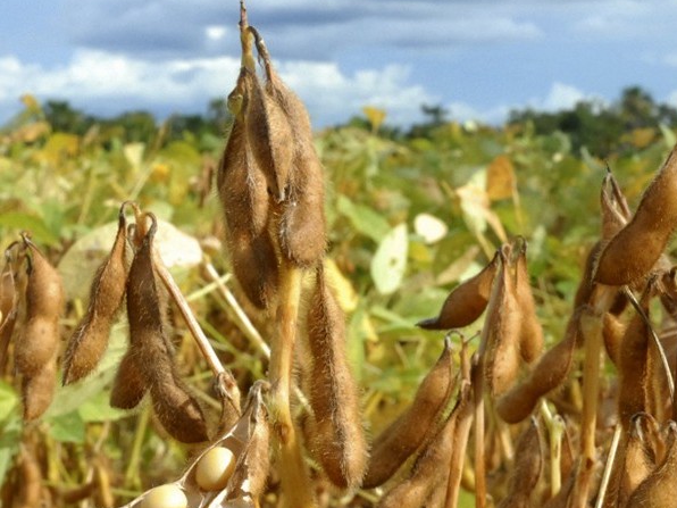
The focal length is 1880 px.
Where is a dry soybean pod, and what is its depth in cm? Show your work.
Pixel: (247, 206)
Edges: (242, 69), (258, 306)
Size in the image = sqrt((258 - 242)^2 + (306 - 69)^2) = 238 px
True size: about 4.7 cm
Distance = focal length * true size / size in the image = 1880 * 4.7 / 238 = 37.1 cm
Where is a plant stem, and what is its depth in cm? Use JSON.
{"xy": [286, 429], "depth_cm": 37.5}
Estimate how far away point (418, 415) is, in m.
0.412
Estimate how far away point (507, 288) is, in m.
0.408
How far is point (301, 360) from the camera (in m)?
0.389
